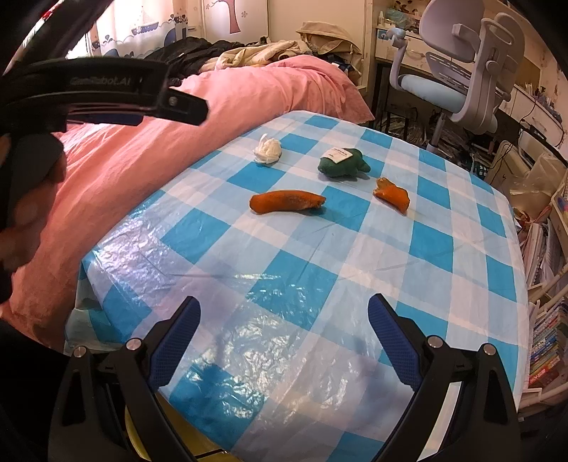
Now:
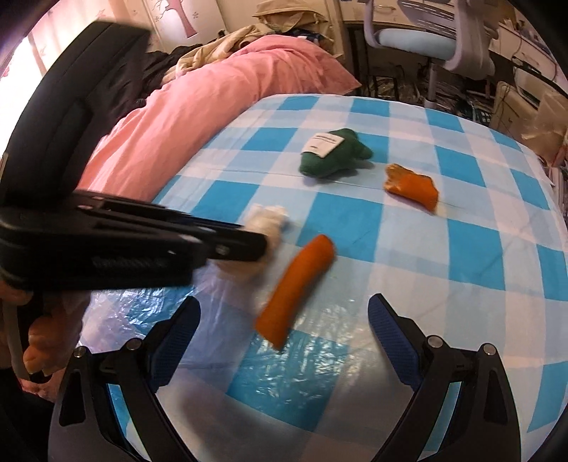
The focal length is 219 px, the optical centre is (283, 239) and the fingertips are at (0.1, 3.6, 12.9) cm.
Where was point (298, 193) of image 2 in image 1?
[313, 183]
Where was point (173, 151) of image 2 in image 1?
[218, 131]
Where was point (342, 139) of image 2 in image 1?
[351, 154]
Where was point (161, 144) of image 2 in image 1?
[209, 122]
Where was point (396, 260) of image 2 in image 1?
[373, 233]
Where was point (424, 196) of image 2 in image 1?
[399, 201]
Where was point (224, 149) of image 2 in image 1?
[260, 141]
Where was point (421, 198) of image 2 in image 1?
[397, 202]
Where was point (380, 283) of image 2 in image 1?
[360, 244]
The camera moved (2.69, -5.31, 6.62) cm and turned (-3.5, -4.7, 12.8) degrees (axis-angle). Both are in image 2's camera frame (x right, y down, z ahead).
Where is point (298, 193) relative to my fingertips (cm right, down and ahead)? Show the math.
In image 1: (313, 183)
Lens distortion: small
Corrected for the turn = (313, 183) rotated by (3.5, 4.7, -12.8) degrees = (317, 160)
Disparity in y = 160 - 193 = -33 px
Pixels from centre = 160 - 239 = -79 px
Depth = (focal length * move down - pixels from centre * move ahead) / disparity = (219 * (-5.31) - (-79) * 6.62) / (-33) = (-1162.89 - (-522.98)) / (-33) = -639.91 / (-33) = 19.4 cm
Right of the camera = (x - centre x) * depth / focal length = (298 - 283) * 19.4 / 219 = 1.3 cm
Down from the camera = (y - centre y) * depth / focal length = (193 - 239) * 19.4 / 219 = -4.1 cm
From the fingertips = (right, down, depth) - fingertips = (1.3, -4.1, 19.4) - (0.1, 3.6, 12.9) = (1.2, -7.7, 6.5) cm
Between the fingers? no
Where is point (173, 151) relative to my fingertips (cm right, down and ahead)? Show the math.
In image 1: (218, 131)
Lens distortion: too large to triangulate
Estimated depth: about 25.0 cm
Right of the camera: about -14.8 cm
Down from the camera: about -11.7 cm
From the fingertips = (right, down, depth) - fingertips = (-14.8, -11.7, 25.0) - (0.1, 3.6, 12.9) = (-14.9, -15.3, 12.1) cm
Between the fingers? no
